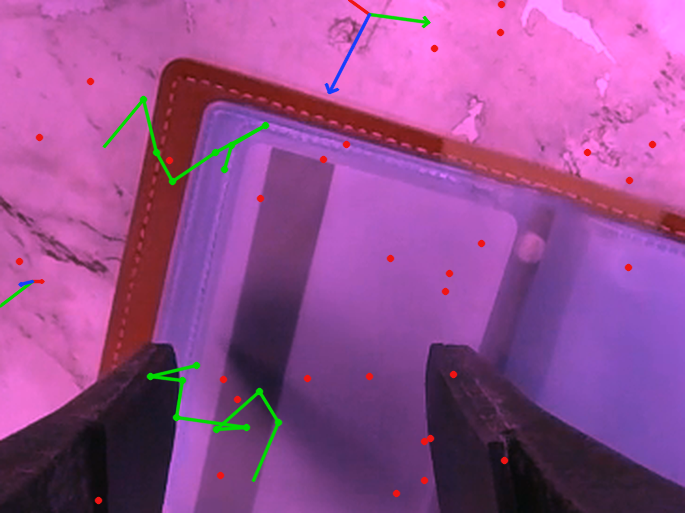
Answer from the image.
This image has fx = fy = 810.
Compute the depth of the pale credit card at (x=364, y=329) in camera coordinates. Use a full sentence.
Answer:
In this image, the depth of the pale credit card at (x=364, y=329) is roughly 6.7 inches.
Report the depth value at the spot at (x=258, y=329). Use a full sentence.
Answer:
Measured from the camera, the spot at (x=258, y=329) is 6.9 inches away.
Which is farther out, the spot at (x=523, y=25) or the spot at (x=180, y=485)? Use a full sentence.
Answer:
Comparing how far the spot at (x=523, y=25) and the spot at (x=180, y=485) are from the camera, the farther is the spot at (x=180, y=485).
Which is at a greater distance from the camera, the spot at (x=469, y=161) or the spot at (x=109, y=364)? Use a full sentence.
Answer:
Between the spot at (x=109, y=364) and the spot at (x=469, y=161), the one that lies farther from the camera is the spot at (x=109, y=364).
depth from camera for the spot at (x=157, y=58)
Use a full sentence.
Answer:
Measured from the camera, the spot at (x=157, y=58) is 6.6 inches away.
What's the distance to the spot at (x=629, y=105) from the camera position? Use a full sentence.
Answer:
Along the camera's viewing axis, the spot at (x=629, y=105) is 5.9 inches out.
